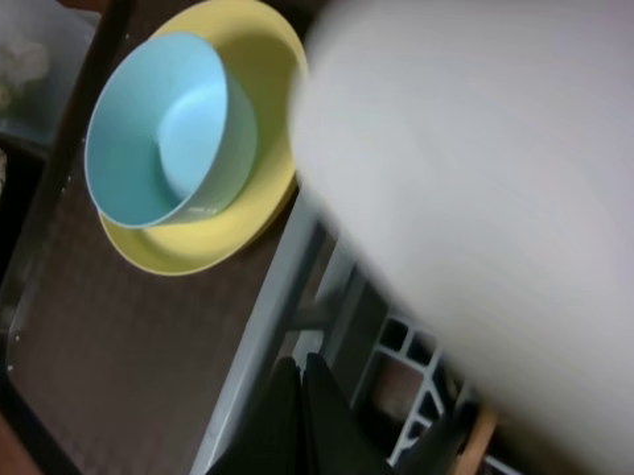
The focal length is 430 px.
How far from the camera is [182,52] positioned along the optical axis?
25.6 centimetres

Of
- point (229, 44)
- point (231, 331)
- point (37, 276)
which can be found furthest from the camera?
point (37, 276)

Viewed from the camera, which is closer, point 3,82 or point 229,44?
point 229,44

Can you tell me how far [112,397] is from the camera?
29.5 centimetres

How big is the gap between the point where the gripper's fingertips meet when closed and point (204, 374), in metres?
0.185

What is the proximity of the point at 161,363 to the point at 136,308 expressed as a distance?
0.046m

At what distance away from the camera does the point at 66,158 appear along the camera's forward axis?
361 millimetres

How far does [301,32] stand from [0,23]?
43.3cm

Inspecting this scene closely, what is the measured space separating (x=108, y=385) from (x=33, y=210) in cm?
17.4

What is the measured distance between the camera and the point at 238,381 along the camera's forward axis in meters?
0.133

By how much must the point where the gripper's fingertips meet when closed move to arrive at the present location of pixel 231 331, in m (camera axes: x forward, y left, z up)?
(0.162, 0.046, -0.023)

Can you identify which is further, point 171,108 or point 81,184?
point 81,184

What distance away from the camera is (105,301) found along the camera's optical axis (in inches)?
12.40

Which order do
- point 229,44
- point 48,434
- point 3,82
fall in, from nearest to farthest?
point 229,44, point 48,434, point 3,82

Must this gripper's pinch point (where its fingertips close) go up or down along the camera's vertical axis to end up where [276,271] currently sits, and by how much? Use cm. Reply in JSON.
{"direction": "up", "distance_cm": 2.4}

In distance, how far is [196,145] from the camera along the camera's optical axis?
0.290 metres

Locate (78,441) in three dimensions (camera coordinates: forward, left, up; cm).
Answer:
(30.5, 17.6, -15.1)

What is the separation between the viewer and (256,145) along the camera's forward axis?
26.2cm

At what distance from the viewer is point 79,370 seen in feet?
1.039

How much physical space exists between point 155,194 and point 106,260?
0.077m

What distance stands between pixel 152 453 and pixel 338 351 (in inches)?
7.09

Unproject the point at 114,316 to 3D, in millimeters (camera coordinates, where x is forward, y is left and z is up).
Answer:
(308, 150, -58)

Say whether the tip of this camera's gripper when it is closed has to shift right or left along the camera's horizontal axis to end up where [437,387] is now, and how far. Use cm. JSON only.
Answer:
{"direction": "right", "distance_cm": 5.7}

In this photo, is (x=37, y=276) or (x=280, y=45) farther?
(x=37, y=276)

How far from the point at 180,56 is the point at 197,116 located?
4.3cm

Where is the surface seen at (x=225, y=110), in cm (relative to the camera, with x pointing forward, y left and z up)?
(21.9, 4.8, 6.6)

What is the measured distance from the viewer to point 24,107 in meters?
0.383
